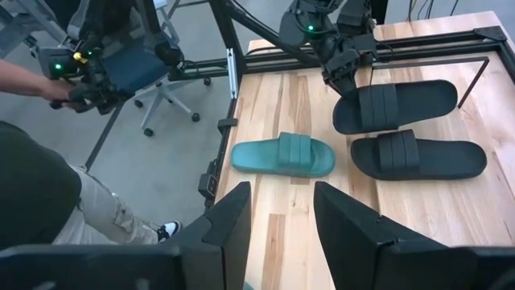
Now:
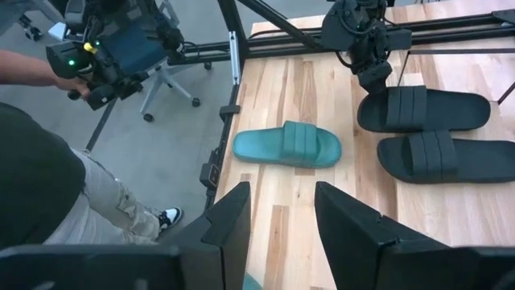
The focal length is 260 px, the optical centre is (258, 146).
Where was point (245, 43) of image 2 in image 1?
[242, 60]
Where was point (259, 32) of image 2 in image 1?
[256, 49]
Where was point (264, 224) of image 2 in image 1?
[261, 232]
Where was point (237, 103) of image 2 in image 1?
[235, 116]
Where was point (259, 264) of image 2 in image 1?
[256, 273]
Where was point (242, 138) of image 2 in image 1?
[240, 150]
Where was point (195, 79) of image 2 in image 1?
[195, 95]
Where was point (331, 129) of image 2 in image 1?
[325, 139]
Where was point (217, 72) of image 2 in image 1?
[216, 88]
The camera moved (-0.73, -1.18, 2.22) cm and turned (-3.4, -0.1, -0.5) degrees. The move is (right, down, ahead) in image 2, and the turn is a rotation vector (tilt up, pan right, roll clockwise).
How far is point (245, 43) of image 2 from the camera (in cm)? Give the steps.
In image 1: (242, 60)
Lens distortion: small
Corrected for the turn = (242, 60) rotated by (3.4, 0.1, 0.5) degrees = (243, 42)
Disparity in x = 243 - 245 = -2 px, too small to triangulate
Depth ≈ 82.0 cm
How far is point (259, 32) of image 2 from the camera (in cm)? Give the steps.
In image 1: (256, 49)
Lens distortion: small
Corrected for the turn = (256, 49) rotated by (3.4, 0.1, 0.5) degrees = (257, 31)
Disparity in x = 257 - 259 = -2 px, too small to triangulate
Depth ≈ 88.7 cm
